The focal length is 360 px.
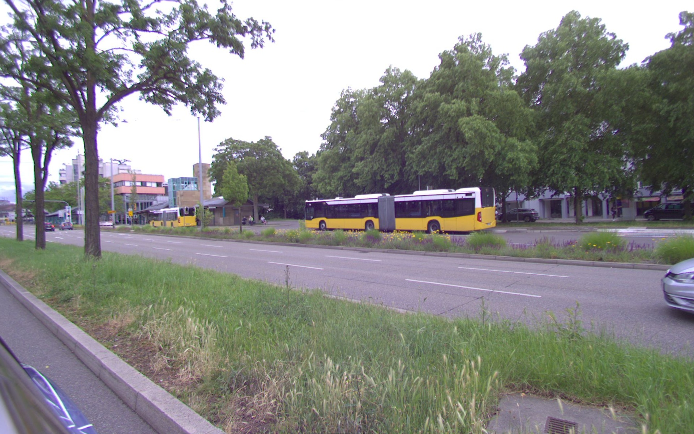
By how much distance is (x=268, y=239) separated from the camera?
2468 centimetres

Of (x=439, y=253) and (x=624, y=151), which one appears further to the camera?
(x=624, y=151)

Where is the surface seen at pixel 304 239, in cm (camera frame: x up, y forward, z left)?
(-138, 2146, 223)

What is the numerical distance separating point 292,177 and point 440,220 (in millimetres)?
31231

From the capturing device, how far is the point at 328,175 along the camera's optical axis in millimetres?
37895

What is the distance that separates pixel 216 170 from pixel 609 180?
45.6 m

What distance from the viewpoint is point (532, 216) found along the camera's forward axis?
1592 inches

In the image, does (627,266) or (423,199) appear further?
(423,199)

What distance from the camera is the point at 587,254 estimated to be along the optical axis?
1190cm

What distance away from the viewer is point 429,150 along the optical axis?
30.2m

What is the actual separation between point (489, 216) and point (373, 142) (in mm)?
12738

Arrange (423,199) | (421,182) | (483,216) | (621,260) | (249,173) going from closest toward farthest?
(621,260)
(483,216)
(423,199)
(421,182)
(249,173)

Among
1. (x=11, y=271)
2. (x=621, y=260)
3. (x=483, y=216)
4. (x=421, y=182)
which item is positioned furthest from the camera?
(x=421, y=182)

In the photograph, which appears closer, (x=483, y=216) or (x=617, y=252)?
(x=617, y=252)

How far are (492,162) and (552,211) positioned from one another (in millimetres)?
34599

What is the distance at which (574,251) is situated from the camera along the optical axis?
12164 mm

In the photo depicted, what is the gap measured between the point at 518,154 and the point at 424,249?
487 inches

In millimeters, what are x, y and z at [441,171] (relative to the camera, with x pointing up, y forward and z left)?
(3599, 30522, -8465)

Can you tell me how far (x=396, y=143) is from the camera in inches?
1339

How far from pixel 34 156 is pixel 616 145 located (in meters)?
35.1

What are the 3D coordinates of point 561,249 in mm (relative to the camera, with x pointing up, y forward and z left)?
(-1227, 13483, -8232)

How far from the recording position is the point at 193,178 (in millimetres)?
71527

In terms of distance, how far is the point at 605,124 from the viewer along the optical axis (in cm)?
2520
